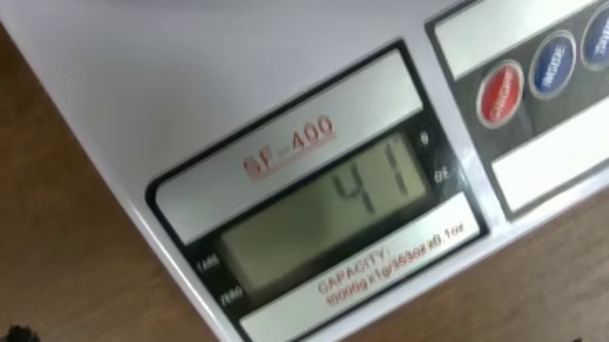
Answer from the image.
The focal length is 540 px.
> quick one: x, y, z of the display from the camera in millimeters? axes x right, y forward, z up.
13, 130, -4
